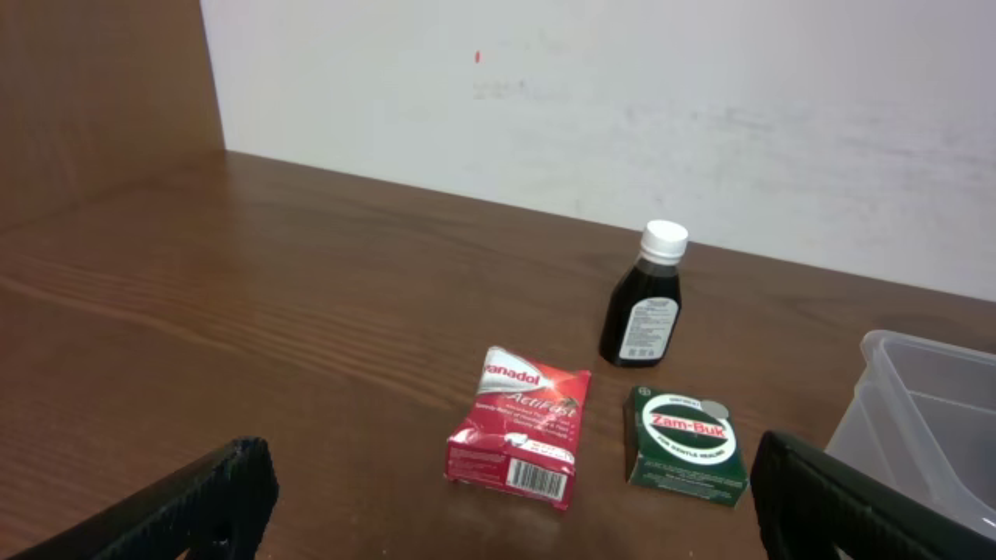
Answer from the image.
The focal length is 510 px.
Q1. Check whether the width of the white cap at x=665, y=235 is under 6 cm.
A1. Yep.

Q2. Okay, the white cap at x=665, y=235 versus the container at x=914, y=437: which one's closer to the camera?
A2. The container.

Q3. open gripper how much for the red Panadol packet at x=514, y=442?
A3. ~6.0 cm.

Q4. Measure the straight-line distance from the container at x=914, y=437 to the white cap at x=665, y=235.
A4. ~16.9 cm.

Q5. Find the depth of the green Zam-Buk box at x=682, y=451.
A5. ~28.7 cm.

